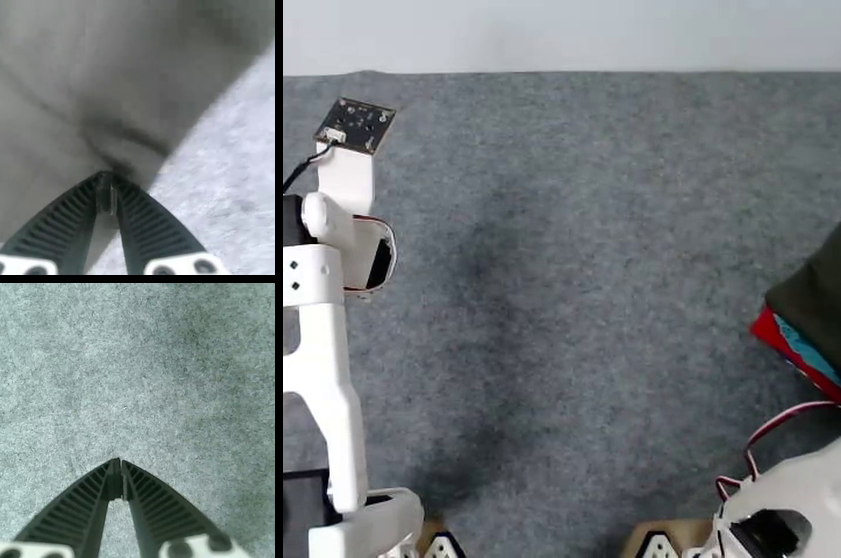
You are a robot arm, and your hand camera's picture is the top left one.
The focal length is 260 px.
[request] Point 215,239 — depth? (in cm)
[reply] 24.7 centimetres, roughly.
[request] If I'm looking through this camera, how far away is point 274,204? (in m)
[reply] Depth: 0.238 metres.
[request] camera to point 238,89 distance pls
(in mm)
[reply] Estimated at 198 millimetres.
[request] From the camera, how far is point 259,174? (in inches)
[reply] Around 8.9 inches.
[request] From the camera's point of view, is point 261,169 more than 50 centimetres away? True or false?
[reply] False
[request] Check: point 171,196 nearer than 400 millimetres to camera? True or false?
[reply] True
